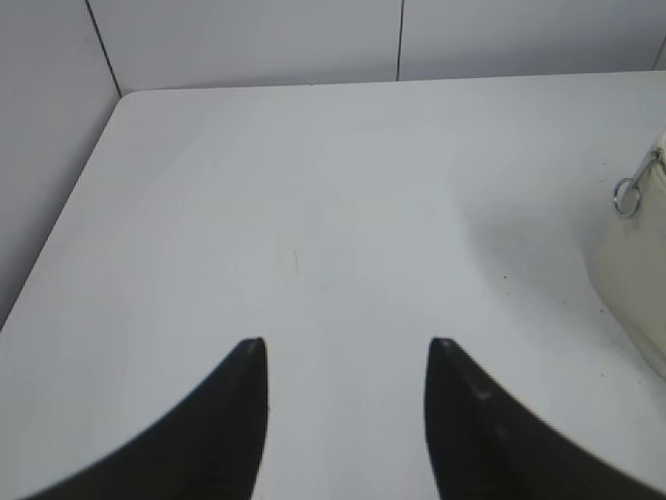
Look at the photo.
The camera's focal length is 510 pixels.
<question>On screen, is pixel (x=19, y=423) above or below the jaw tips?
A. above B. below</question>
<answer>B</answer>
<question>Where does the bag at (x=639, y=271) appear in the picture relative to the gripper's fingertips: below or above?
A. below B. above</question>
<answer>B</answer>
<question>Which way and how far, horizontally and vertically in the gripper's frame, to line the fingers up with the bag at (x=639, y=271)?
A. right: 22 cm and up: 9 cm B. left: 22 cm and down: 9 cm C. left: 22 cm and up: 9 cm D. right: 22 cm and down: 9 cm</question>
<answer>D</answer>
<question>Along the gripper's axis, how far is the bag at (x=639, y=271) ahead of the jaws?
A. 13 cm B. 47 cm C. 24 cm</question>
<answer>C</answer>
